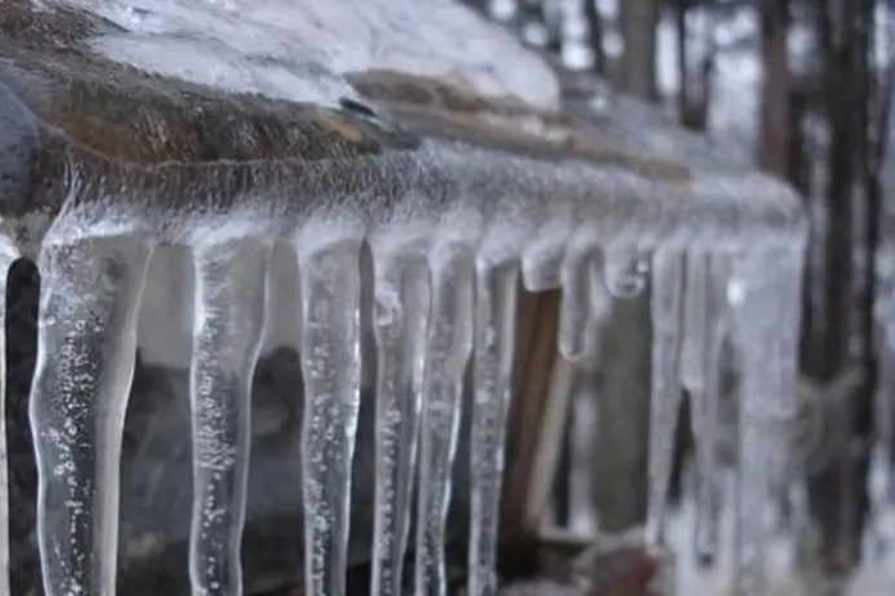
I want to know how far the ice near (397, 430) is from the weathered wooden plank near (533, 421). Use inches. Tell me briefly.

Looks like 8.3 inches.

nearer the camera? the weathered wooden plank near (533, 421) or the ice near (397, 430)
Answer in a sentence.

The nearer one is the ice.

